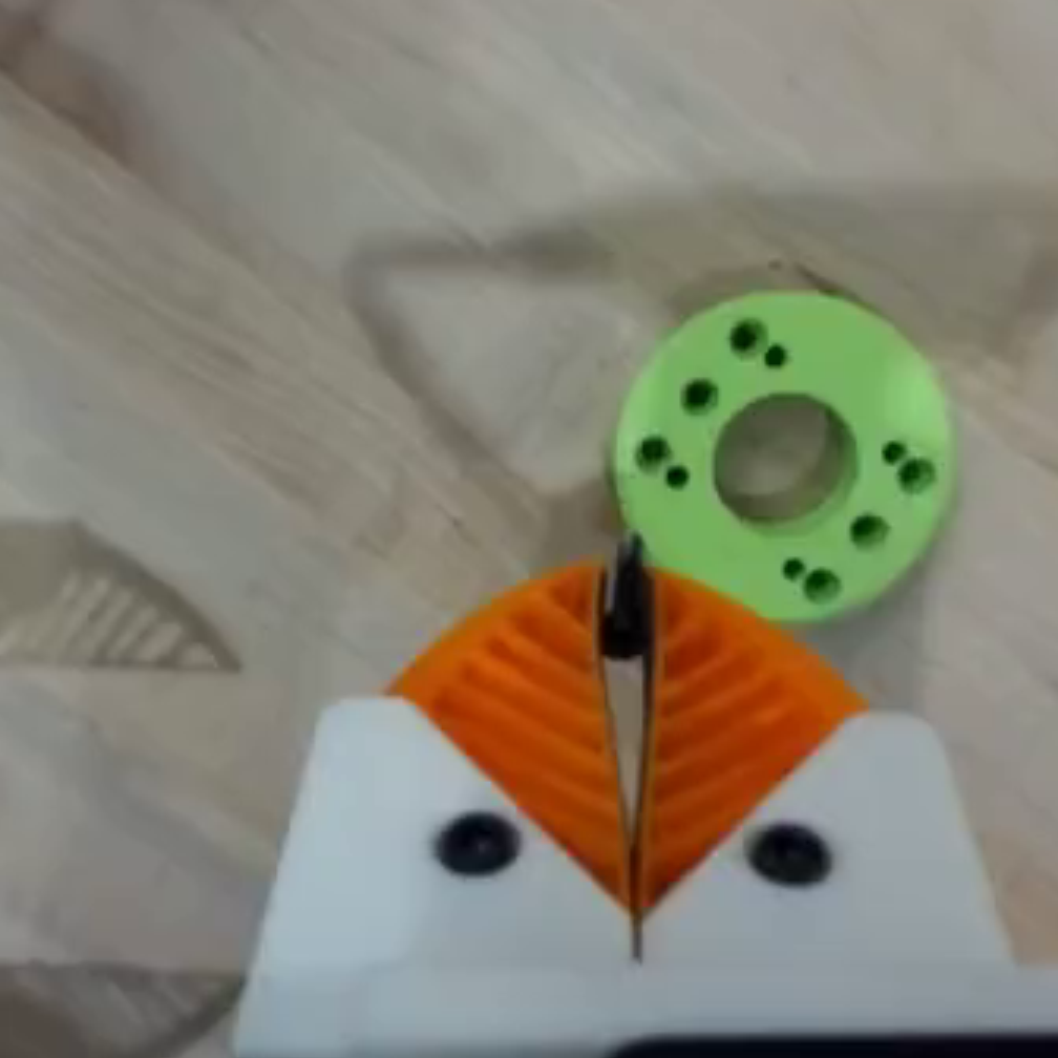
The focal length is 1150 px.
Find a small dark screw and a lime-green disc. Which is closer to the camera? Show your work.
Small dark screw: pixel (785, 851), depth ≈ 13.8 cm
Lime-green disc: pixel (769, 347), depth ≈ 29.3 cm
Depths: 13.8 < 29.3
Closer: small dark screw
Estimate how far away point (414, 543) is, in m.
0.326
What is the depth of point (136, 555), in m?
0.327
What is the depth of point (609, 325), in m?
0.311
